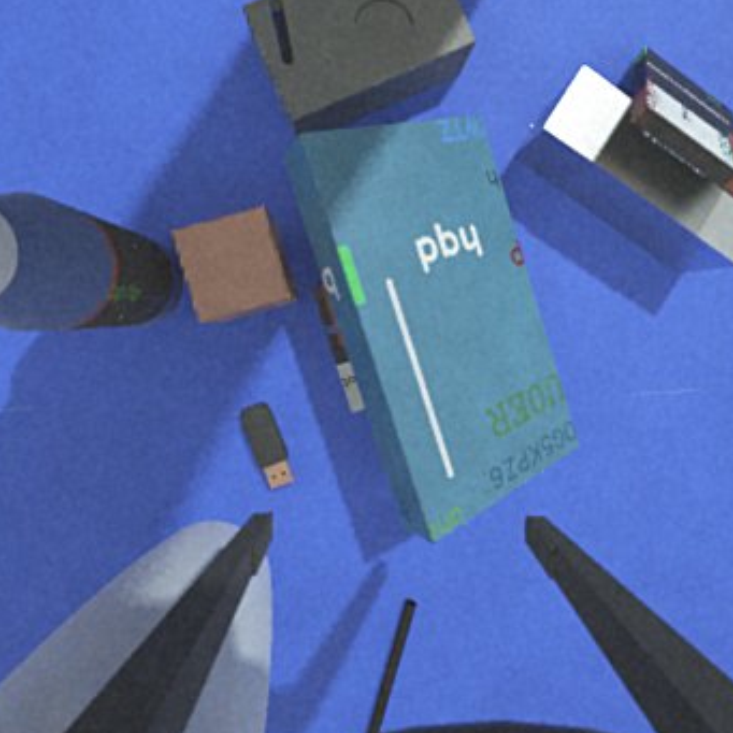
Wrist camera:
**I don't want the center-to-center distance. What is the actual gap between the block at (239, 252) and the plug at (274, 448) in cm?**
4.5

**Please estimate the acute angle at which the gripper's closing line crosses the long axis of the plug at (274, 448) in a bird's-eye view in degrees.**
69

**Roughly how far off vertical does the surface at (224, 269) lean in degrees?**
90

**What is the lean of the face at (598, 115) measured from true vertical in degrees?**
90

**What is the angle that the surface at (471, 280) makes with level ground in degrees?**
25

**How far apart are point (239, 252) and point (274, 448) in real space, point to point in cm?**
10.0

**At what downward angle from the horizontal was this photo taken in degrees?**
83

